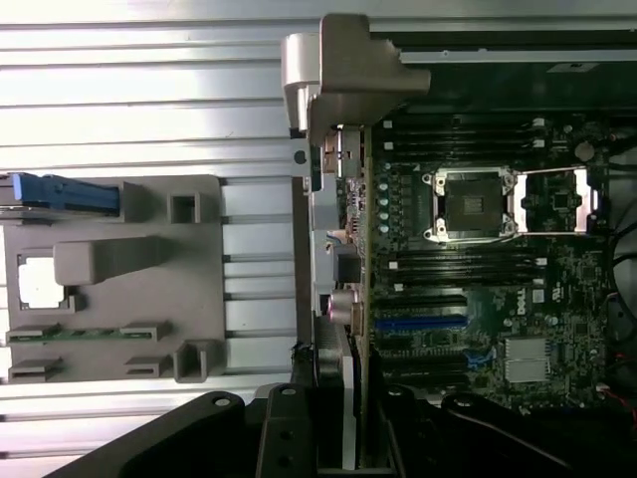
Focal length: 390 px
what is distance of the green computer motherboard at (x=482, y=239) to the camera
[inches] 15.4
